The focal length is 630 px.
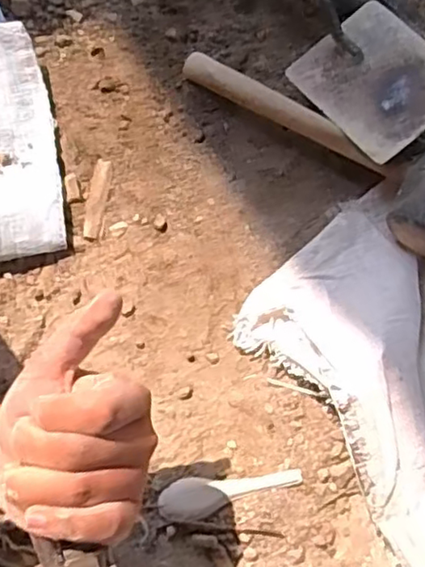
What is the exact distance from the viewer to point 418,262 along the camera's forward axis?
1.782 ft

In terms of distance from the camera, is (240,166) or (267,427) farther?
(240,166)

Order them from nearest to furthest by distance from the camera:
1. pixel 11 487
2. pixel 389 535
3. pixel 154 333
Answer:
1. pixel 11 487
2. pixel 389 535
3. pixel 154 333

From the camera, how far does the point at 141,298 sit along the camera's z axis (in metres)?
0.56

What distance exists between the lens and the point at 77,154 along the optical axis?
57.2cm

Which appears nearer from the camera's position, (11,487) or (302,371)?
(11,487)

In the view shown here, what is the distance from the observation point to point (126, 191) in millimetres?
571

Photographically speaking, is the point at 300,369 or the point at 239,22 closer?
the point at 300,369

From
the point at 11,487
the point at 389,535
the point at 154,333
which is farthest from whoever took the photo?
the point at 154,333

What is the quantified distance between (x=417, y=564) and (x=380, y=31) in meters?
0.44

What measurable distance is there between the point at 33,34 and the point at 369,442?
47.4 cm

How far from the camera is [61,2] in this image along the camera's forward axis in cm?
59.6

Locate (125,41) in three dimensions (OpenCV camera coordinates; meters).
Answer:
(-0.083, -0.234, 0.590)

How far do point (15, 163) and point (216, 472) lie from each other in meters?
0.32

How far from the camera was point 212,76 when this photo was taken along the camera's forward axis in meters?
0.56

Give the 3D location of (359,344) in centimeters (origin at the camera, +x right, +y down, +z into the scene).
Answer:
(11.4, 4.6, 48.8)

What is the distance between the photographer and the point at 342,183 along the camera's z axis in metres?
0.57

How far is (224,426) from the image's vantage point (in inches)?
20.94

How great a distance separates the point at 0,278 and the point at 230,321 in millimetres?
203

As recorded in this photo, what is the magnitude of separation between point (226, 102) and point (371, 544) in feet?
1.30

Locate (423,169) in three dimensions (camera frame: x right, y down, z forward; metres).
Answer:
(0.175, -0.095, 0.509)

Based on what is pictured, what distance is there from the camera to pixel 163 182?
1.870 ft

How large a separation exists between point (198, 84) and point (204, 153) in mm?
66
